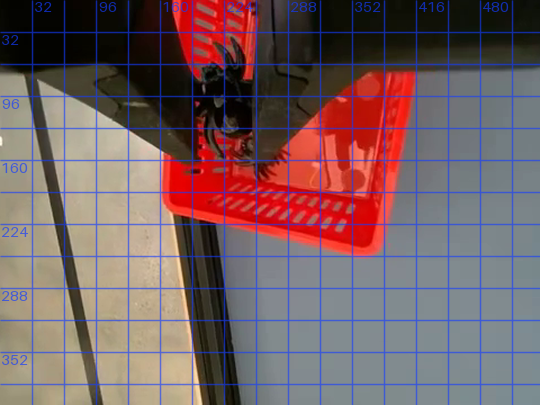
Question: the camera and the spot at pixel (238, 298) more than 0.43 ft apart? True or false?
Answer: True.

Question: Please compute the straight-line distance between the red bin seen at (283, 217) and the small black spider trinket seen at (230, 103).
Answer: Around 0.3 ft.

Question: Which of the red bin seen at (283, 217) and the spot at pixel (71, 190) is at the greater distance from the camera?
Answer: The spot at pixel (71, 190).

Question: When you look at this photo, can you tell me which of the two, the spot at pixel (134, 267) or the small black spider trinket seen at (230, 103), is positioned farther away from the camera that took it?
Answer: The spot at pixel (134, 267).

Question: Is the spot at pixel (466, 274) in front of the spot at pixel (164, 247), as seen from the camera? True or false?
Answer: True.

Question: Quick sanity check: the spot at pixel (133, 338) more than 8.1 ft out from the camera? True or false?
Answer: False.

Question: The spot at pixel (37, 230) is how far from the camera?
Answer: Around 4.9 ft.

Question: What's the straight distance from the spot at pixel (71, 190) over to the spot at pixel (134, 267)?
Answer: Around 1.3 ft.

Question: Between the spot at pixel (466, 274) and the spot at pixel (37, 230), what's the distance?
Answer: Around 5.6 ft.

